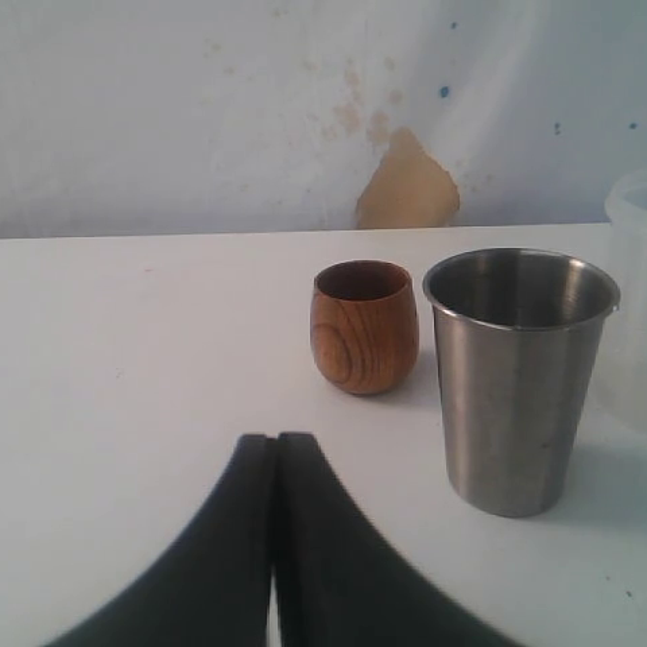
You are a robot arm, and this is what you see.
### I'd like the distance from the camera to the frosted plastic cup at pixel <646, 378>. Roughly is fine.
0.38 m.

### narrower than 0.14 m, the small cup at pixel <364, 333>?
Yes.

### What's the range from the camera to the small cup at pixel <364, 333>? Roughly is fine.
0.40 m.

